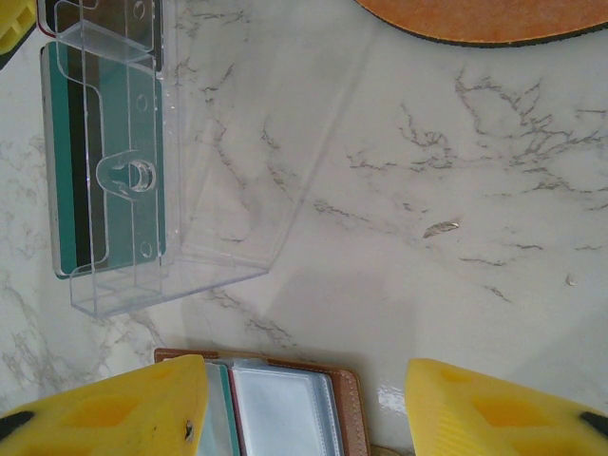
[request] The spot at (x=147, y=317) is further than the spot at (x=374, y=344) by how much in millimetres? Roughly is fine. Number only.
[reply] 104
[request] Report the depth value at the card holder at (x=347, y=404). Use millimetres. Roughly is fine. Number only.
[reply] 179
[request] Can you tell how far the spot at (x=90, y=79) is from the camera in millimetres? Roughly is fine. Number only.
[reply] 162
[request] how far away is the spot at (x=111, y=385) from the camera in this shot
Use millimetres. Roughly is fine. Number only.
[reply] 74
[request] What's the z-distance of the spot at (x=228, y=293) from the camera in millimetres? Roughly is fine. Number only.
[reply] 231
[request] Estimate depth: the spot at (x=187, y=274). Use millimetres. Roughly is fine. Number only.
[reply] 252
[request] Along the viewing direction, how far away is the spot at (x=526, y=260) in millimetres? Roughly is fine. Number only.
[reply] 140
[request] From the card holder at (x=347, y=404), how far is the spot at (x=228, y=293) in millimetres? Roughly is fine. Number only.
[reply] 96
